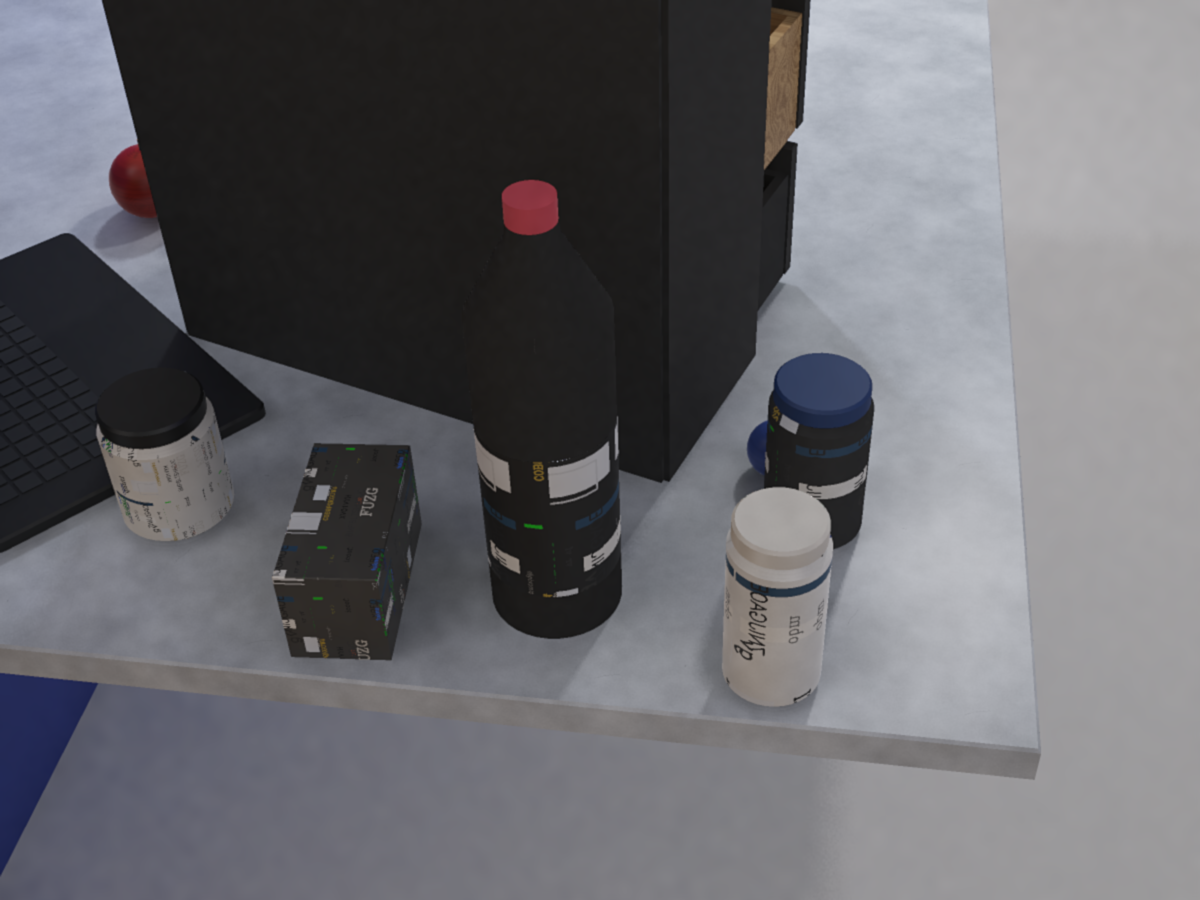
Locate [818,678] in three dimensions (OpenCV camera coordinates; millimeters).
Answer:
(136, 143, 976)

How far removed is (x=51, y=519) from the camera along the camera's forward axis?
3.640ft

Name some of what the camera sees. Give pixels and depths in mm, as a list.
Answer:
- jar (822, 436): 998 mm

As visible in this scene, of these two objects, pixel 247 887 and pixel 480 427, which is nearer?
pixel 480 427

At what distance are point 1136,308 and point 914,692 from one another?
1.971 meters

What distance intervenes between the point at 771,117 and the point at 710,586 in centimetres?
36.0

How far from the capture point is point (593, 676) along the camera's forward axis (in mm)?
997

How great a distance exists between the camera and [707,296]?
1.092 meters

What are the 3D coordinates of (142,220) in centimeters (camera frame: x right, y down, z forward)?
(-41.4, -20.8, 141.5)

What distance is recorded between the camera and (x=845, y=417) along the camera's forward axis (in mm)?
993

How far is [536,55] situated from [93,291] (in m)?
0.543

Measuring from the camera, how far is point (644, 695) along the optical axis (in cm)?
98.4

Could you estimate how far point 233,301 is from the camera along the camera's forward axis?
122.8cm

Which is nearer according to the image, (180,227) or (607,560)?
(607,560)

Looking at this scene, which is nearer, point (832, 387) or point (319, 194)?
point (832, 387)

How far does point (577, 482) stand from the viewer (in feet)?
3.070

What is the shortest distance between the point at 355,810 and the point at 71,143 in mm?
925

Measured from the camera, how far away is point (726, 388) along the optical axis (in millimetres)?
1194
